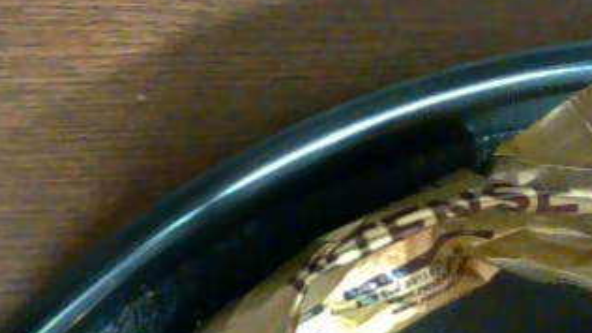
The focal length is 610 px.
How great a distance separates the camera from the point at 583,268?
0.373 feet

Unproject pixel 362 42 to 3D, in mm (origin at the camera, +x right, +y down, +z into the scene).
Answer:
(13, -26, 138)

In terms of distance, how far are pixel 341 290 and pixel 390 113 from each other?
0.112 ft

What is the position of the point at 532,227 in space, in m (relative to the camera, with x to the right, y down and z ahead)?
(0.042, 0.011, 0.119)

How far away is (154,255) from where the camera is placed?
105 mm

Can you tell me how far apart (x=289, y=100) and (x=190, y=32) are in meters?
0.025

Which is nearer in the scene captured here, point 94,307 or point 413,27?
point 94,307

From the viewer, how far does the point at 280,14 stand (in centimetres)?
13.3

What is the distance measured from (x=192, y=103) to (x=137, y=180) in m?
0.020

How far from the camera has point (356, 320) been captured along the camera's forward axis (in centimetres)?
12.6

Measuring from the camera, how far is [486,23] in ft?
0.481

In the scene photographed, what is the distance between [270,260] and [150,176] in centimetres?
3.1

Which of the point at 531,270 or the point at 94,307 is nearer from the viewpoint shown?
the point at 94,307

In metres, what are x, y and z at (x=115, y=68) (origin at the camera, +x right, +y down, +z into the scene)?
(-0.037, -0.020, 0.123)

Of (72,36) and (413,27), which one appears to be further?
(413,27)

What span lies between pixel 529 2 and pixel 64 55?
102mm

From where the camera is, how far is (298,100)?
13.5 centimetres

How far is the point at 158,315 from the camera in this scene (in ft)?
0.398

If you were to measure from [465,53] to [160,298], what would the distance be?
0.086m

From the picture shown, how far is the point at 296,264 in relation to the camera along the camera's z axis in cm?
10.9

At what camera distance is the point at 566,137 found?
0.405 feet
